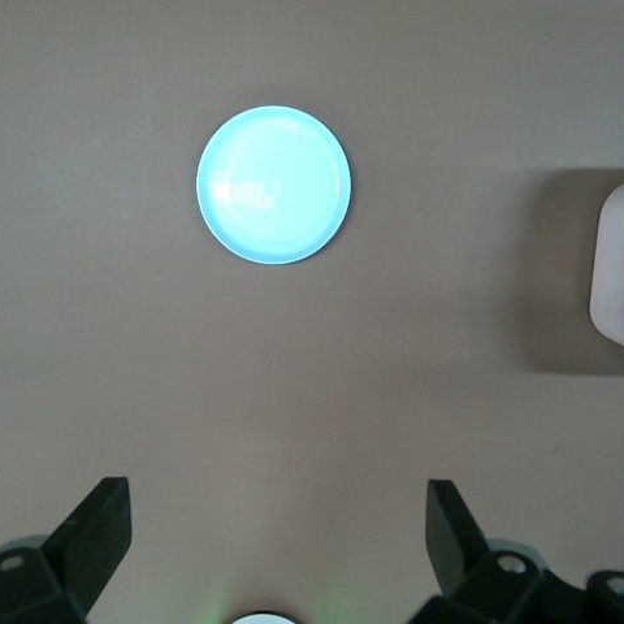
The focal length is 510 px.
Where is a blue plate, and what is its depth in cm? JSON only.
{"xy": [274, 178], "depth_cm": 61.6}
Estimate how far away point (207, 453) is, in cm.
68.1
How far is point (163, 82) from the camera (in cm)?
60.5
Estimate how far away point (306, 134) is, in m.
0.601
